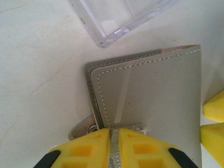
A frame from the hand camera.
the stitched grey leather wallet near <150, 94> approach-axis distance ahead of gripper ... 0.7 centimetres
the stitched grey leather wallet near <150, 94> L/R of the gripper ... Right
